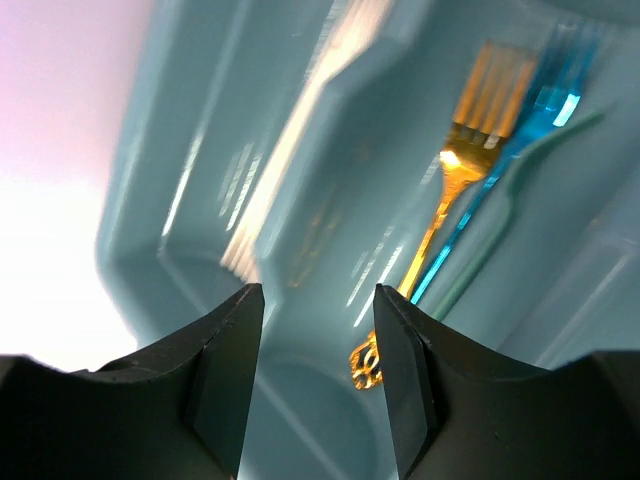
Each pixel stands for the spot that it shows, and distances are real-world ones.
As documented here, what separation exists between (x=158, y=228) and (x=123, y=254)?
30 mm

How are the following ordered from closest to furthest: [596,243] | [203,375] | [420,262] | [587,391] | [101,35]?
[587,391] < [203,375] < [596,243] < [420,262] < [101,35]

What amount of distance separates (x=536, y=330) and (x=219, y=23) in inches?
9.60

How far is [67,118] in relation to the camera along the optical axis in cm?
26.2

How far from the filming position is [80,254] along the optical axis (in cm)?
33.7

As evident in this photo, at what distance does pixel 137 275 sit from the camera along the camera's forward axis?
10.98 inches

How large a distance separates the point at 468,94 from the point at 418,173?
0.147 ft

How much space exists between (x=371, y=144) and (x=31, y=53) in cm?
20.7

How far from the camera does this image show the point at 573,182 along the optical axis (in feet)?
0.569

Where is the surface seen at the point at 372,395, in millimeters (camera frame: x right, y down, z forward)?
(35, 97, 243)

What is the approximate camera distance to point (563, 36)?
170 mm

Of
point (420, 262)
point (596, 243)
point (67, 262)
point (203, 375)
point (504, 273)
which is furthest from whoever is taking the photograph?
point (67, 262)

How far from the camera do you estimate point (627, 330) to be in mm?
157

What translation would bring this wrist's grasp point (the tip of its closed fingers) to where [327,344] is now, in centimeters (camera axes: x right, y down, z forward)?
(0.7, 4.7, 10.3)

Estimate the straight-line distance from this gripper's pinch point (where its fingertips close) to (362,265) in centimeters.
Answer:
8.6

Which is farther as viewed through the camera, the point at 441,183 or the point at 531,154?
the point at 441,183

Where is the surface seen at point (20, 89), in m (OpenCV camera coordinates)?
(-0.179, -0.090, 0.236)

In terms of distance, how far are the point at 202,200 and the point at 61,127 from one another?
104 mm

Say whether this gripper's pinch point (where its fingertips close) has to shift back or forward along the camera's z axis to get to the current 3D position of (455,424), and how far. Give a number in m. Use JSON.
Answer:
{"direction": "back", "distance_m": 0.090}

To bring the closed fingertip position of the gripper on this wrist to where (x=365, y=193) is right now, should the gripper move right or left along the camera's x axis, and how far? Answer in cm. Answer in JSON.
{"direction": "right", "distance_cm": 2.6}

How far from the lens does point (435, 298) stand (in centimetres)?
21.9

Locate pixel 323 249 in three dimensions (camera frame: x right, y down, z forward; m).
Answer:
(0.004, 0.006, 0.217)

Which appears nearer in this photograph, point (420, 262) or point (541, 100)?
point (541, 100)

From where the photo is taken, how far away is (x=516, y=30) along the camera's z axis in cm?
17.8

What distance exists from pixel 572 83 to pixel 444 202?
7.6 centimetres

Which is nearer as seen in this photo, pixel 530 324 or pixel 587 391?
pixel 587 391

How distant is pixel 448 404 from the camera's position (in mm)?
61
